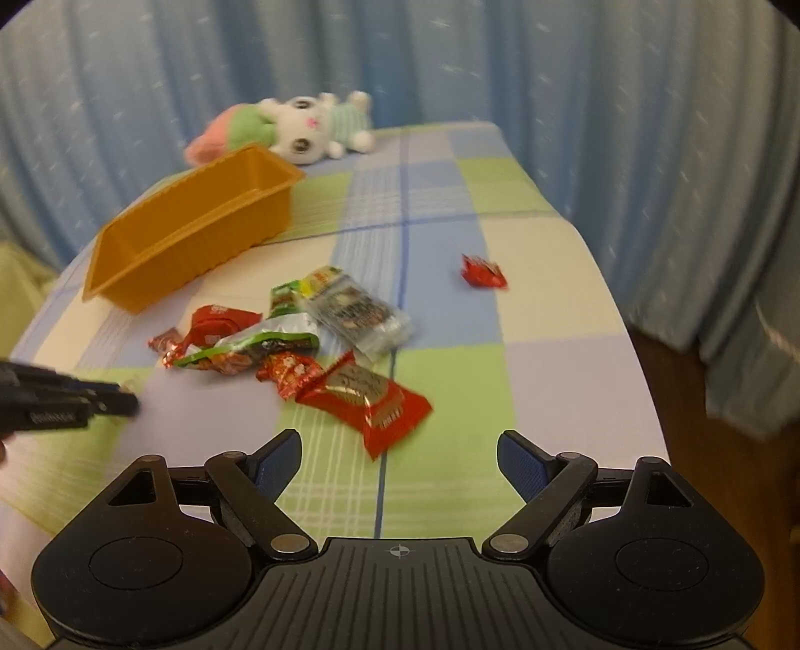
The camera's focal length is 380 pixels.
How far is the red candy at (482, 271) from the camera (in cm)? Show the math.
Real size ≈ 3.3 cm
Endpoints: (461, 270), (501, 273)
Apparent size = √((501 − 461)² + (273 − 270)²) = 40 px
Distance = focal length × real size / apparent size = 380 × 3.3 / 40 = 31.4 cm
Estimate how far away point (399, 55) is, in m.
0.617
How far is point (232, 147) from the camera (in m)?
0.503
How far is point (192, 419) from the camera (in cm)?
24.3
